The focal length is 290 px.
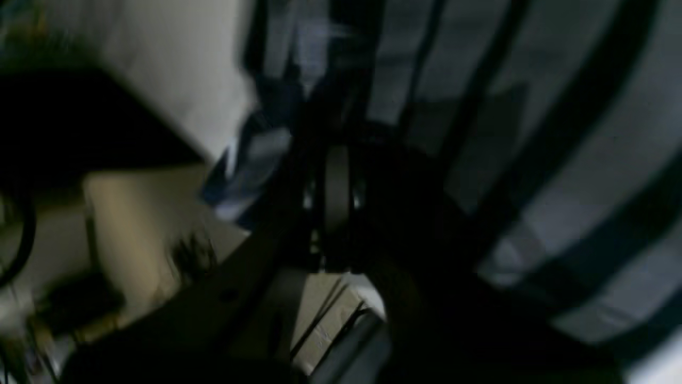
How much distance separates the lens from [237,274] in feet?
0.20

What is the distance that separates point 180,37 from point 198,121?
0.231 ft

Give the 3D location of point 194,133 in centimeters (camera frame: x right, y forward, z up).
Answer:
(-14.1, 27.9, 5.7)

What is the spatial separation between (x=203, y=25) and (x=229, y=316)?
24.9 cm

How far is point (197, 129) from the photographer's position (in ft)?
0.90

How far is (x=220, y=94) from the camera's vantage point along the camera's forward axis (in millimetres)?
240

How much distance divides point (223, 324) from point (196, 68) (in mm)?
258

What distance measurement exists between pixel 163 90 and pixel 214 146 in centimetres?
8.7

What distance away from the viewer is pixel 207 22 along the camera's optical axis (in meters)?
0.22

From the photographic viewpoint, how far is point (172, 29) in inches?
9.91

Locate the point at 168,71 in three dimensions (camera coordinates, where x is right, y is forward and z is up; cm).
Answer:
(-16.2, 27.2, 11.4)

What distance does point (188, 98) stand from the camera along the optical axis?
0.27m

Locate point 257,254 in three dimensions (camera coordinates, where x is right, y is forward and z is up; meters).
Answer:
(-0.020, 0.068, -0.014)

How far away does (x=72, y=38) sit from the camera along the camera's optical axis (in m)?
0.37

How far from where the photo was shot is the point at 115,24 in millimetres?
303

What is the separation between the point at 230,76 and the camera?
227 mm
